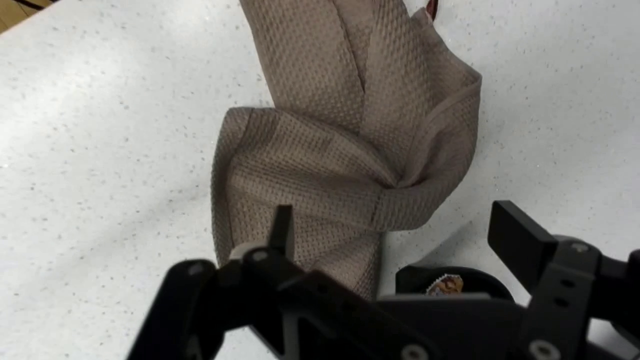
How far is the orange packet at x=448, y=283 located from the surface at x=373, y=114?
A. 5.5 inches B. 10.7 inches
A. 5.5 inches
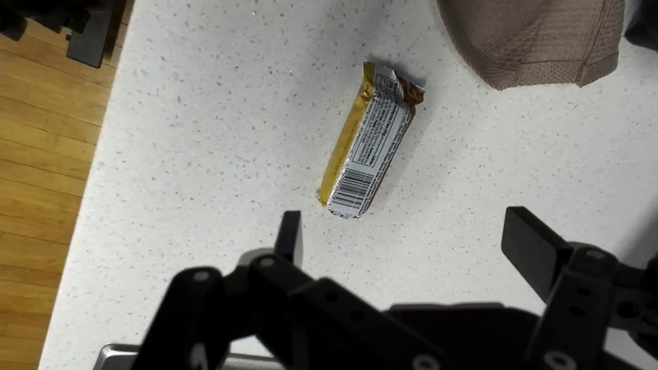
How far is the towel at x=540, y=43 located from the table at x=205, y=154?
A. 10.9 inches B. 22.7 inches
A. 10.9 inches
